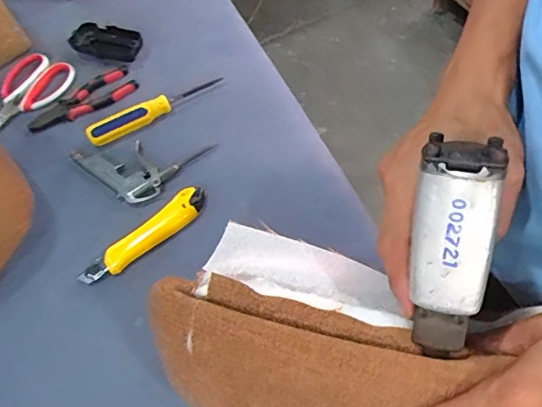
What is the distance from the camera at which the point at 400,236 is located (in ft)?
0.935

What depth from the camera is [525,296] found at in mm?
317

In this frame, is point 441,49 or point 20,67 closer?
point 20,67

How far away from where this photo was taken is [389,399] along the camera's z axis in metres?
0.301

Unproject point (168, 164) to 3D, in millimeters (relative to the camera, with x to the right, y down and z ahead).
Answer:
(-130, -50, 622)

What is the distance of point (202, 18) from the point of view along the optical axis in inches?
30.54

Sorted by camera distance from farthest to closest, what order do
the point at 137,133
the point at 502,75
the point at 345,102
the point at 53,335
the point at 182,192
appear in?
the point at 345,102 → the point at 137,133 → the point at 182,192 → the point at 53,335 → the point at 502,75

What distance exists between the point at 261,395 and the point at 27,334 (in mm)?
305

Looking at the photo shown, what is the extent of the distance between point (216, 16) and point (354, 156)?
0.898m

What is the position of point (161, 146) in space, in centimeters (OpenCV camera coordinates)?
(-14.3, -7.4, 63.7)

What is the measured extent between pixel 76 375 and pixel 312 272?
303mm

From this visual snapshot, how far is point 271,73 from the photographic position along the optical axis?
2.315 feet

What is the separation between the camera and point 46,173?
0.635m

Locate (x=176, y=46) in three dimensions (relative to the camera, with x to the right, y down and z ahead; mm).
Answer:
(-146, -244, 756)

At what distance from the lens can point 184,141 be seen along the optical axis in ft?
2.094

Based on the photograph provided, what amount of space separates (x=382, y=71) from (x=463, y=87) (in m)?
1.485

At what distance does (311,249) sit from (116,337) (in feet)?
0.918

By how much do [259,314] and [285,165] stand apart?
325mm

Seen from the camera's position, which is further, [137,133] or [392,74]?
[392,74]

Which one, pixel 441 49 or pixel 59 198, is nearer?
pixel 59 198

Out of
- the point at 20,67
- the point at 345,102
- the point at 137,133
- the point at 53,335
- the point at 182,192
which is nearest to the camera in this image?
the point at 53,335

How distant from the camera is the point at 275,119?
66.2cm

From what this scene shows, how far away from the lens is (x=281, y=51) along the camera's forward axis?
1739 millimetres
